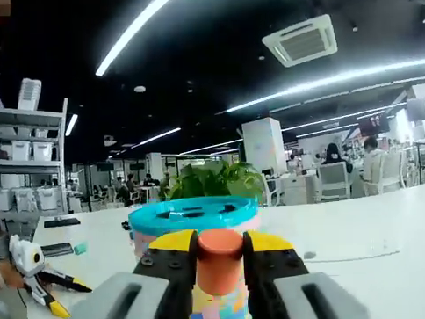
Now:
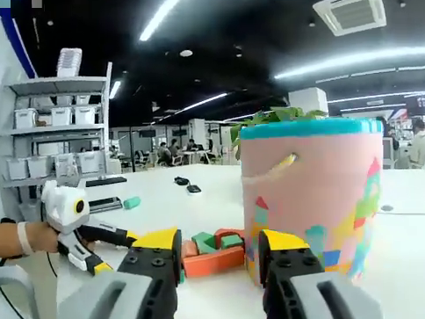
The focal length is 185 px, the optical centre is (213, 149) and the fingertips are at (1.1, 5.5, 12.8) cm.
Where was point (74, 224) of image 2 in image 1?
[33, 270]
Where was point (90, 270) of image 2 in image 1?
[47, 305]
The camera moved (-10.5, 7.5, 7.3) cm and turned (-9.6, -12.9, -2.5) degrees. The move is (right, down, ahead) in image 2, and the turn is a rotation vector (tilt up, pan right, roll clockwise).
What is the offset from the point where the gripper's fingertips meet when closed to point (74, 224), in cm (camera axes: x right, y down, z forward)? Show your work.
Match in image 1: (33, 270)
Lens distortion: too large to triangulate
Depth ≈ 21.6 cm
Right of the camera ≈ -22.4 cm
Down from the camera ≈ 12.1 cm
From the fingertips = (right, down, depth) − fingertips = (-22.4, 12.1, 21.6) − (1.1, 5.5, 12.8) = (-23.5, 6.6, 8.8) cm
Would closing now pinch that exact spot? no
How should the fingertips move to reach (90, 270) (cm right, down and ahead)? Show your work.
Match in image 1: (47, 305)
Lens distortion: too large to triangulate
Depth ≈ 17.4 cm
Right of the camera ≈ -17.4 cm
Down from the camera ≈ 17.1 cm
From the fingertips = (right, down, depth) − fingertips = (-17.4, 17.1, 17.4) − (1.1, 5.5, 12.8) = (-18.5, 11.6, 4.6) cm
Would closing now pinch that exact spot? no
